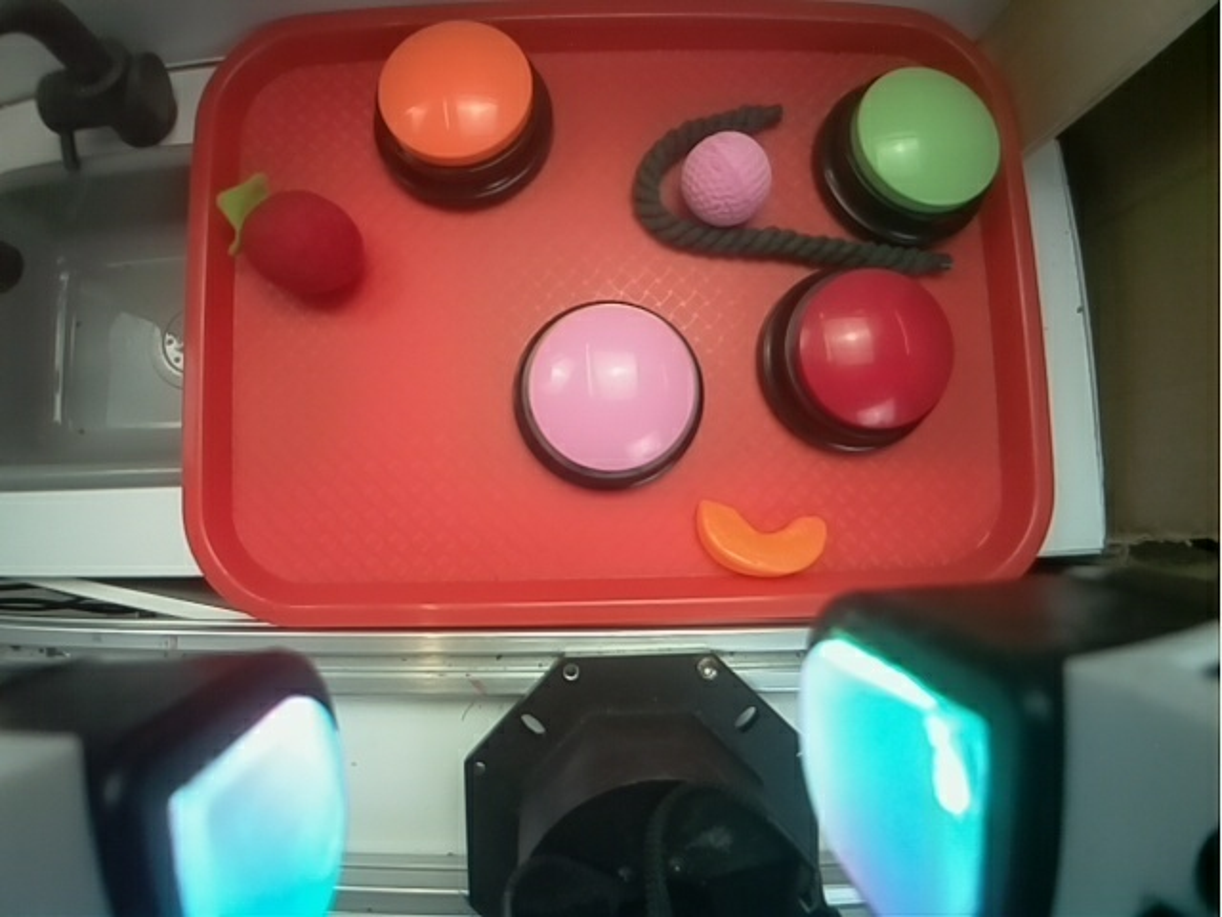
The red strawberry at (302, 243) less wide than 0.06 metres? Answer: Yep
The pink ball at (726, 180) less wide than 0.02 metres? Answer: Nope
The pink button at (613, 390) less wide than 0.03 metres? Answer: Nope
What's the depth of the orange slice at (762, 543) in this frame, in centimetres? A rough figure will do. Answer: 29 centimetres
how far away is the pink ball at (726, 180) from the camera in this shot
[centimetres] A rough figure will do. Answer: 27 centimetres
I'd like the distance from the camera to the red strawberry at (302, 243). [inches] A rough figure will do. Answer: 11 inches
